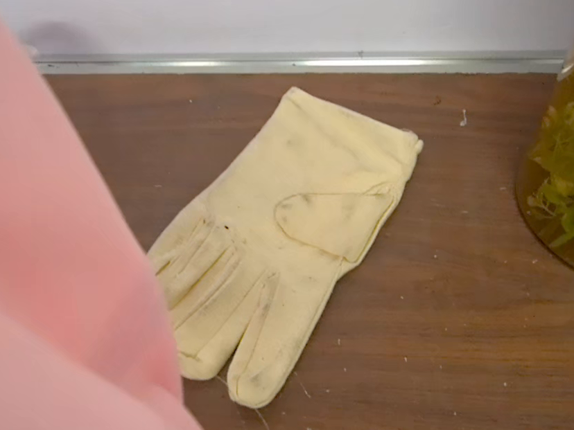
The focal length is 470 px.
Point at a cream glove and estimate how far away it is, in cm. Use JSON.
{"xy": [251, 256], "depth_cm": 33.7}
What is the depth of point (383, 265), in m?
0.34
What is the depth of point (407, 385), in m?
0.29
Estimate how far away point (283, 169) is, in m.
0.38
